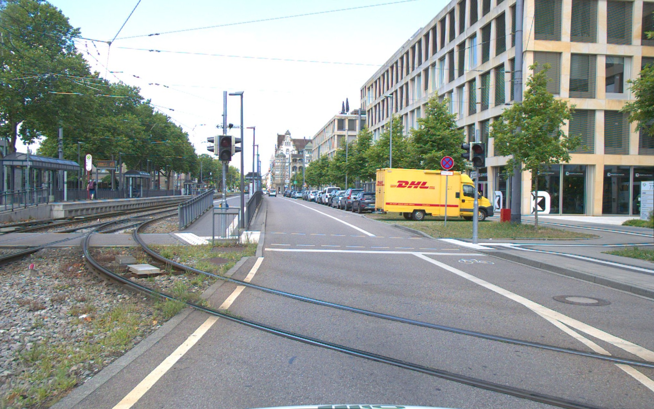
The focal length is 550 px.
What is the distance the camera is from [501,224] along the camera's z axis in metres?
23.1

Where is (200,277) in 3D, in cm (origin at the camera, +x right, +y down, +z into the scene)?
(-214, 118, 892)

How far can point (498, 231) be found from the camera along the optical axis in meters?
20.3

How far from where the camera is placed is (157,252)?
12804 mm

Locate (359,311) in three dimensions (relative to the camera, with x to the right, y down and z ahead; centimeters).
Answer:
(32, 124, 651)

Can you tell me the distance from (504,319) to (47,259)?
407 inches

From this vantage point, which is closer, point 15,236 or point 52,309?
point 52,309

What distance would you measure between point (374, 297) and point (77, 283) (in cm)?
510

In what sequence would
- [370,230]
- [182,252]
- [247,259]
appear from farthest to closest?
[370,230]
[182,252]
[247,259]

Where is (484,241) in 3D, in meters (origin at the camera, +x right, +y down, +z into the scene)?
(4.46, 1.12, 16.11)

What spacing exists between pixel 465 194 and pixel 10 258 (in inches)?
959

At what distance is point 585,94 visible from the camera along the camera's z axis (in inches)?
1525

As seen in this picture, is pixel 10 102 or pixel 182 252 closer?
pixel 182 252

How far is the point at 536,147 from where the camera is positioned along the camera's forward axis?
21.6 m

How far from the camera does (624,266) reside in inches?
400

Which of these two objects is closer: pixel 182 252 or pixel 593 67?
pixel 182 252

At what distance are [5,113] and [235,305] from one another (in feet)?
165

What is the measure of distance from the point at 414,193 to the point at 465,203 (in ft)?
10.4

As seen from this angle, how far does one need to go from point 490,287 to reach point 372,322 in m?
3.05

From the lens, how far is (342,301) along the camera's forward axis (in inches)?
278

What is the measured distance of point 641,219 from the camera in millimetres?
26251

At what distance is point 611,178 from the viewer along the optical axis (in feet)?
150

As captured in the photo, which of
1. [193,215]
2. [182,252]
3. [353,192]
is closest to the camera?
[182,252]
